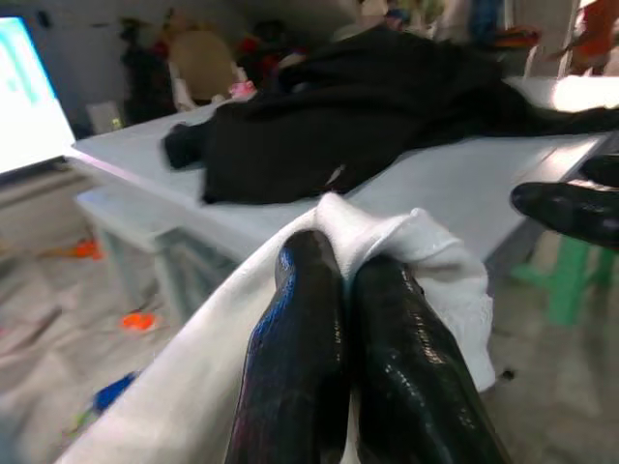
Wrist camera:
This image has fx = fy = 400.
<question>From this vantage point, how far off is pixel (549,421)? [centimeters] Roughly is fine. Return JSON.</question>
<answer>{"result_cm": 91}</answer>
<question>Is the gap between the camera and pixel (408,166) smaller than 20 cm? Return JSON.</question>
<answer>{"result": false}</answer>
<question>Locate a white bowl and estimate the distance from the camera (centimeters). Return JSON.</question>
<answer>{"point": null, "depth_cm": null}</answer>
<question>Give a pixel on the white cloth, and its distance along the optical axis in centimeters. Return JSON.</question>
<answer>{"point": [405, 241], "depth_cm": 8}</answer>
